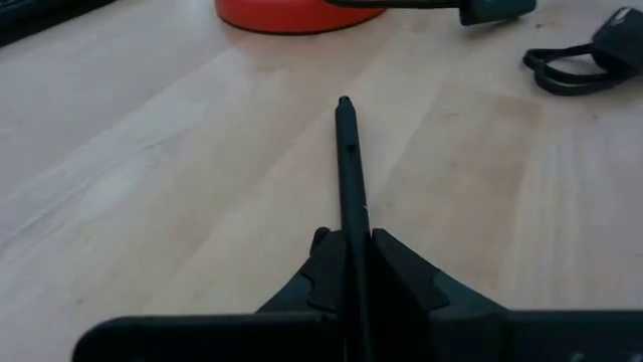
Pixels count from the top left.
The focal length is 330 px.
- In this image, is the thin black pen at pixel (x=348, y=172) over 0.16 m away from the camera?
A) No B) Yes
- A
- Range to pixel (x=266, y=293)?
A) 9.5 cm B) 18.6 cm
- A
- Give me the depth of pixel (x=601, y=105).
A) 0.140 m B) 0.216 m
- A
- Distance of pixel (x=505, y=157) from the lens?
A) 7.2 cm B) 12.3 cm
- B
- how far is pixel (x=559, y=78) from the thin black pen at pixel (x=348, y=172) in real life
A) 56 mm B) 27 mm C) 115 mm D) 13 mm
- C
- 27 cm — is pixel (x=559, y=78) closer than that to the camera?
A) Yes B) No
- A
